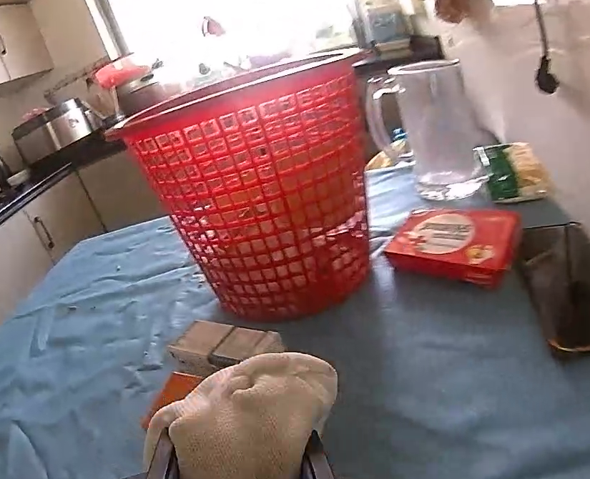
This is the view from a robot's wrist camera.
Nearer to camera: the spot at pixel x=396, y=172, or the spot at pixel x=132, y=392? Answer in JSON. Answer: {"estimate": "spot at pixel x=132, y=392"}
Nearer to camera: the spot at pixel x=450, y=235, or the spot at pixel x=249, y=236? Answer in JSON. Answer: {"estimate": "spot at pixel x=249, y=236"}
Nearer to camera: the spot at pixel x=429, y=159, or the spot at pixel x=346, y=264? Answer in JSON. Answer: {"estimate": "spot at pixel x=346, y=264"}
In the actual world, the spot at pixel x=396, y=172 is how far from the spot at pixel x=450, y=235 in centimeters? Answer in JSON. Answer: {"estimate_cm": 25.0}
